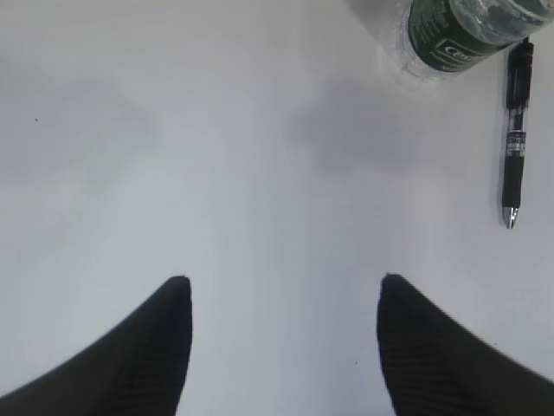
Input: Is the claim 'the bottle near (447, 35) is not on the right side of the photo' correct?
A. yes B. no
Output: B.
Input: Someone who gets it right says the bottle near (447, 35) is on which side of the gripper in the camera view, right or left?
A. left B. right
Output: B.
